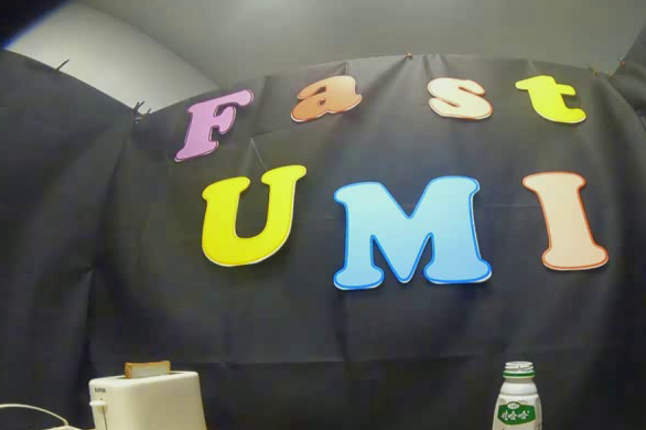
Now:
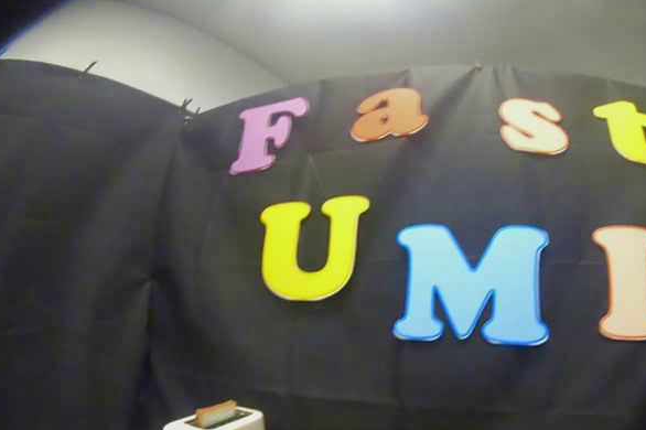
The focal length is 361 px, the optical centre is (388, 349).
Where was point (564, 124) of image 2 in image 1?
[488, 95]
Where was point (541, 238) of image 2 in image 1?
[473, 185]
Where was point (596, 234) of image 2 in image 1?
[526, 180]
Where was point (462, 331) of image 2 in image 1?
[404, 275]
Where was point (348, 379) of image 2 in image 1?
[290, 339]
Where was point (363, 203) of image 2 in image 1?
[300, 170]
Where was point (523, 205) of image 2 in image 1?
[453, 161]
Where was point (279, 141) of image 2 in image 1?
[223, 128]
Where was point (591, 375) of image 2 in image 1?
[543, 309]
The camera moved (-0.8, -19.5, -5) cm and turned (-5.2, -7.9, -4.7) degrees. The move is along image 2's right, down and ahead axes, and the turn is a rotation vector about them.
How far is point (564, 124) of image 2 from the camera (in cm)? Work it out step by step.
Match in image 1: (488, 95)
Lens distortion: too large to triangulate
Estimated depth ≈ 67.0 cm
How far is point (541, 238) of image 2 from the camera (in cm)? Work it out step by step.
Match in image 1: (473, 185)
Lens distortion: too large to triangulate
Estimated depth ≈ 71.8 cm
